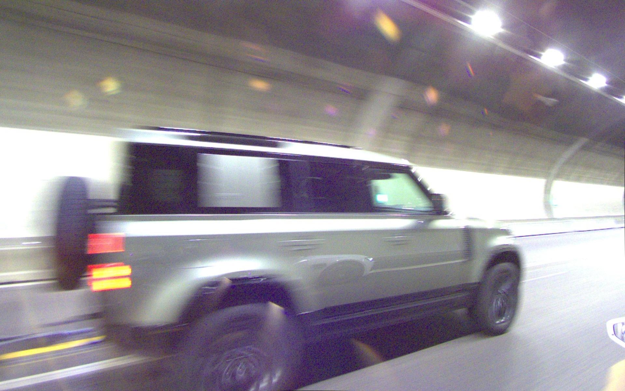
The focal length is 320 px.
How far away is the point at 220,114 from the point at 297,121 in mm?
3063

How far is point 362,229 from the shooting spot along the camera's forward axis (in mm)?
2621

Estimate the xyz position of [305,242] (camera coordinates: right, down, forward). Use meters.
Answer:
(-0.07, 0.32, 2.38)

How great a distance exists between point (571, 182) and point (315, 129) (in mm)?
26858

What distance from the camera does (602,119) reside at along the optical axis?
72.6ft

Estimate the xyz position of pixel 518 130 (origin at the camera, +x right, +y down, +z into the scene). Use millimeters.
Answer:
(12406, -3964, 19557)

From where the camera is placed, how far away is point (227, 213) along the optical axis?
85.5 inches

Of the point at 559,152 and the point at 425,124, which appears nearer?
the point at 425,124

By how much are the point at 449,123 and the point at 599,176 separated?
980 inches

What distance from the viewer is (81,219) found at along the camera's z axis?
173cm

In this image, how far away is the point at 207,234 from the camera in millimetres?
1995

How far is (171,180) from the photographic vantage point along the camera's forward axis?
2.06 metres

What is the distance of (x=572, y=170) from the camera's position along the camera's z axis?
1068 inches

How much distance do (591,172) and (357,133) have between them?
27853 mm

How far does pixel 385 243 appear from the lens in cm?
276

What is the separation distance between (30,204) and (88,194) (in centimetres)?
29

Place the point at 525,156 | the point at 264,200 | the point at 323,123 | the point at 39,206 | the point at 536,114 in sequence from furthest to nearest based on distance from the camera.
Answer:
the point at 525,156
the point at 536,114
the point at 323,123
the point at 264,200
the point at 39,206

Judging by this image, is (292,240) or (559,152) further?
(559,152)

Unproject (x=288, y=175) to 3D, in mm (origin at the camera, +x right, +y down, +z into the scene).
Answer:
(-209, -170, 2545)

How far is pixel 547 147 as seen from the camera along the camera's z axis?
2292 cm

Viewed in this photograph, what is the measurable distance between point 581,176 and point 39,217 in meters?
37.3

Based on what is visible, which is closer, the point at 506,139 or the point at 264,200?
the point at 264,200

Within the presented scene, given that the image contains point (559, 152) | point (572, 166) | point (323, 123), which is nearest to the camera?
point (323, 123)
